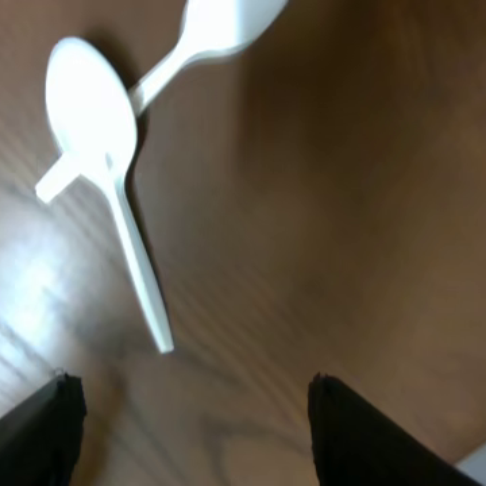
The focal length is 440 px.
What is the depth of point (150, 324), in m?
0.249
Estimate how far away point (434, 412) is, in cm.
27.8
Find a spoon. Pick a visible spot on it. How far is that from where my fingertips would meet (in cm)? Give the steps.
Where the fingertips would meet: pixel (186, 399), depth ≈ 9.5 cm
Spoon: pixel (89, 114), depth ≈ 19.7 cm
Ahead = object depth - fingertip depth = 19.7 - 9.5 = 10.2 cm
Right of the fingertips ≈ -4.4 cm
Down from the fingertips ≈ -9.2 cm
Straight-line distance = √(ahead² + right² + down²) = √(10.2² + (-4.4)² + (-9.2)²) = 14.4 cm
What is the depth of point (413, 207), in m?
0.237
